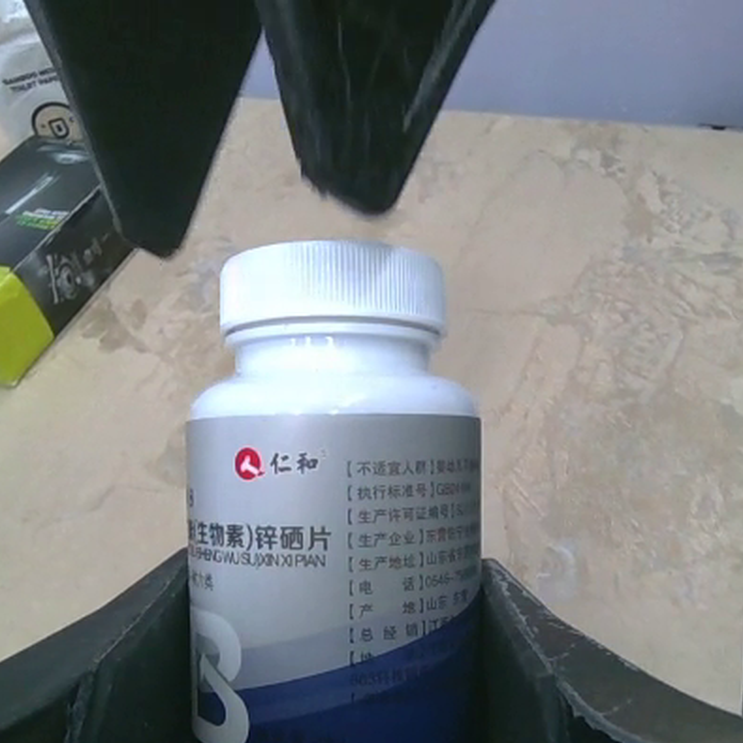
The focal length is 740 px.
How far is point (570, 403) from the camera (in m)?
0.387
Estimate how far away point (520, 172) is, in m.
0.524
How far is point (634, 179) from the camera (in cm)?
50.3
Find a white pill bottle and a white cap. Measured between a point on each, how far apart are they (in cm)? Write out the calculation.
White pill bottle: at (335, 452), depth ~ 10.4 cm
White cap: at (343, 281), depth ~ 10.9 cm
Difference in the image plane ~ 2.6 cm
Depth difference = 10.9 - 10.4 = 0.5 cm
Straight-line distance = sqrt(difference in the image plane**2 + depth difference**2) = sqrt(2.6**2 + 0.5**2) = 2.6 cm
